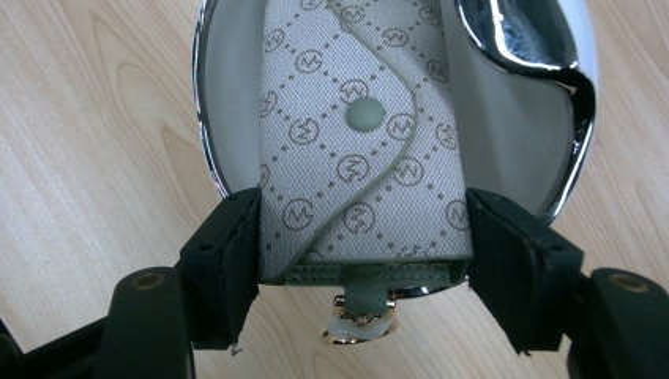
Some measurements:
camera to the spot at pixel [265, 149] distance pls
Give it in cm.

Looks like 8.8 cm.

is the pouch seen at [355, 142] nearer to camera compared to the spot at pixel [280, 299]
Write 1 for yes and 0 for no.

1

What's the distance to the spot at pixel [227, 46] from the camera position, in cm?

10.7 cm, roughly.

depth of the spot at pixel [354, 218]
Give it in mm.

The spot at pixel [354, 218] sits about 83 mm away.

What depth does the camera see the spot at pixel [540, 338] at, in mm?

I'd say 70 mm.

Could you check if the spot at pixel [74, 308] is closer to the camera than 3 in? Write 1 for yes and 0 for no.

0

